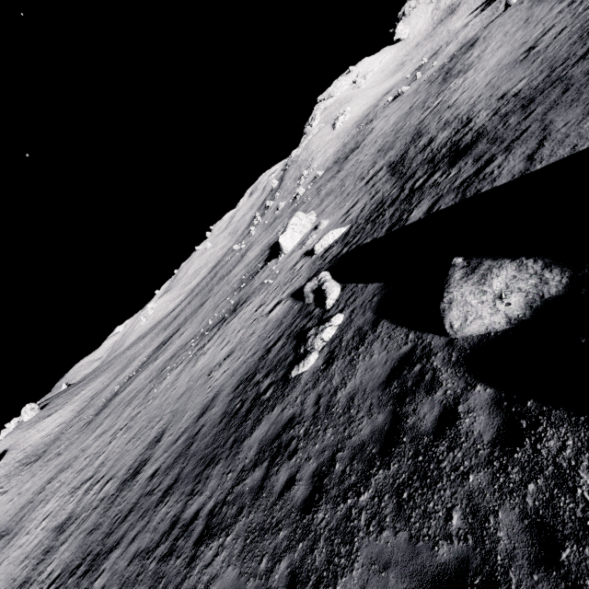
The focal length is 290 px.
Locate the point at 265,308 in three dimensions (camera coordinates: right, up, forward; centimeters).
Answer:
(-213, -105, 2167)

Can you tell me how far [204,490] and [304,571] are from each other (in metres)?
5.75

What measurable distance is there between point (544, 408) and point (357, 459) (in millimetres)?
3392

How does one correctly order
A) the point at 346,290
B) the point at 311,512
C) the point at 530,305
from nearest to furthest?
the point at 530,305 → the point at 311,512 → the point at 346,290

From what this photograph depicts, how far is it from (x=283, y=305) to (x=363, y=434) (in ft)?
43.5

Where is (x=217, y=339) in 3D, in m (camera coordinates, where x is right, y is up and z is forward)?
(-6.53, -3.79, 25.03)

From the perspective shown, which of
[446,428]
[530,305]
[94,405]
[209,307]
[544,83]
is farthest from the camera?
[94,405]

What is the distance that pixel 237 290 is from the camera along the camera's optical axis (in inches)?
1411

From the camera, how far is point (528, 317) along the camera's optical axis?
5297 millimetres

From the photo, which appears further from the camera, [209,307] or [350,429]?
[209,307]

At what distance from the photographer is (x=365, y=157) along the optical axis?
131ft

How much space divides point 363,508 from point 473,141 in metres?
17.6

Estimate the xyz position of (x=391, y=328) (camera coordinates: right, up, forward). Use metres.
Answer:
(2.76, -0.96, 8.38)

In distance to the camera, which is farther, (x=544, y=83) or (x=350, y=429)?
(x=544, y=83)

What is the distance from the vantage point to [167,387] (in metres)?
24.7

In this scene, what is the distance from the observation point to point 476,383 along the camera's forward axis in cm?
519

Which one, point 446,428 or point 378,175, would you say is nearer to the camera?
point 446,428

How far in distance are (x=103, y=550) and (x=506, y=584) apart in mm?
15324

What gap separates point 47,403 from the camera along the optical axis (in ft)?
257

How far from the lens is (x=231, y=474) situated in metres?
9.16

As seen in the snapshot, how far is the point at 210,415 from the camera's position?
14289 mm

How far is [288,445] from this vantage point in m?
8.12

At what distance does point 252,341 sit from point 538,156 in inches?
607
